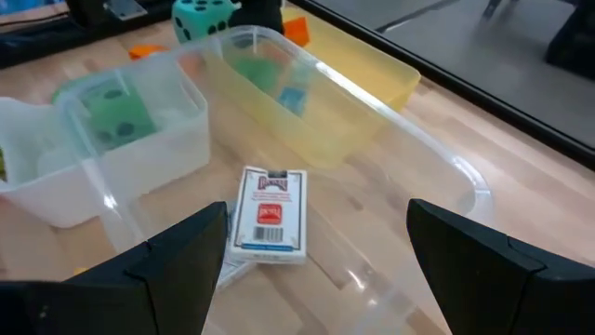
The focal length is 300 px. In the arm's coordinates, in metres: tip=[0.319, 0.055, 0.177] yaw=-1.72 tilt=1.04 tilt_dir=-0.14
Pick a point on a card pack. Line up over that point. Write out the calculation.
Card pack: at (269, 216)
Spot straight below the gripper: (312, 330)
Offset right in the picture ≈ -0.039 m
Offset up in the picture ≈ 0.087 m
Picture right, in the arm's axes = (cos(yaw), sin(yaw)) = (cos(-1.72), sin(-1.72)) = (-0.149, -0.989)
Picture up, in the arm's axes = (-sin(yaw), cos(yaw)) = (0.989, -0.149)
Move = offset right * picture right + offset up * picture up = -0.039 * (-0.149, -0.989) + 0.087 * (0.989, -0.149) = (0.092, 0.026) m
Goal = tip + move = (0.319, 0.055) + (0.092, 0.026) = (0.411, 0.081) m
Distance to move = sqrt(0.092^2 + 0.026^2) = 0.096 m
Already lined up (within 0.02 m)? 0.096 >= 0.02, so no
